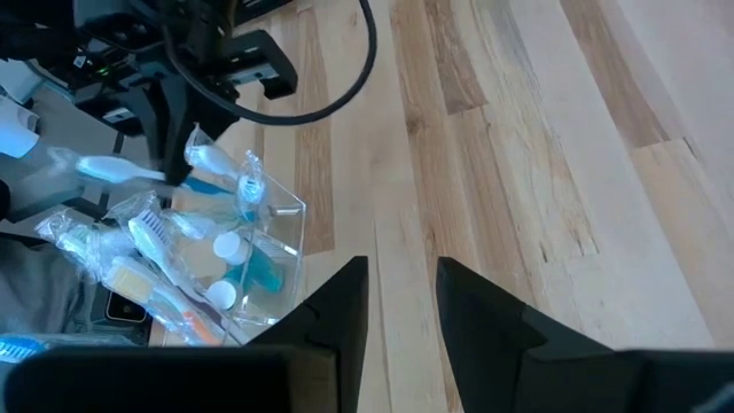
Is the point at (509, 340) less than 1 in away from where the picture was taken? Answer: no
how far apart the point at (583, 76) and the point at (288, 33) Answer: 15.1 in
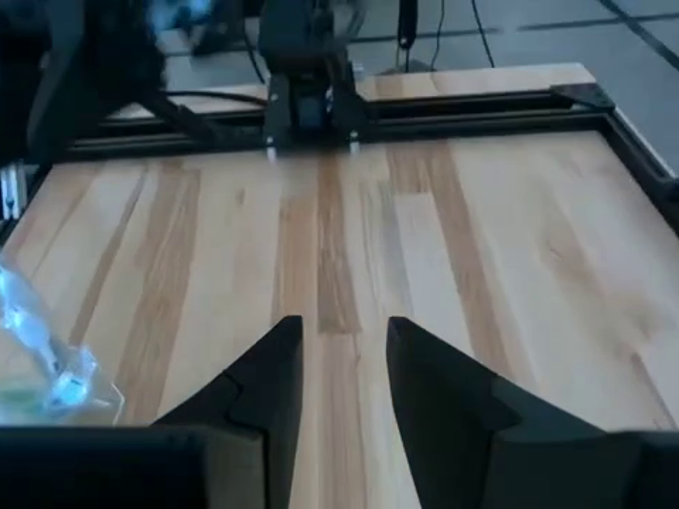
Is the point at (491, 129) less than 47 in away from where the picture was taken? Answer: yes
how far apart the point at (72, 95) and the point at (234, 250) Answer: 11.8 in
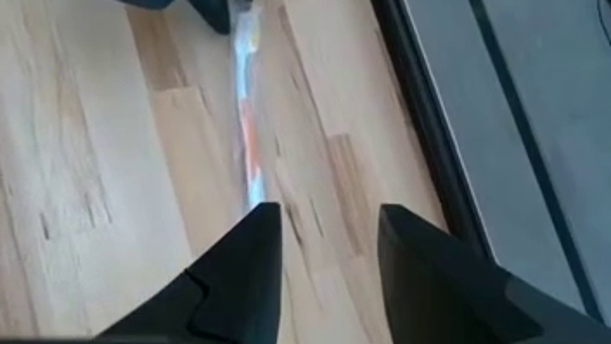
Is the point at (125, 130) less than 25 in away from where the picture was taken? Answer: yes
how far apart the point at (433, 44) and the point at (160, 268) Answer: 65.7 in
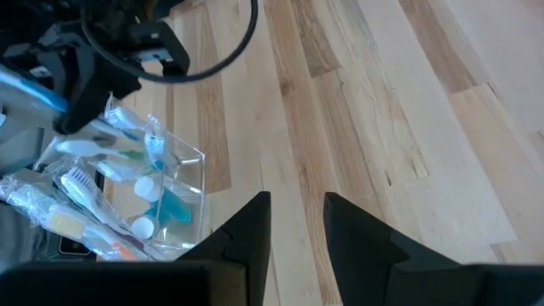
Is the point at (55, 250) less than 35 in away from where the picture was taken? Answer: yes
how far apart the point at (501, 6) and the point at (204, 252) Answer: 15.9 in
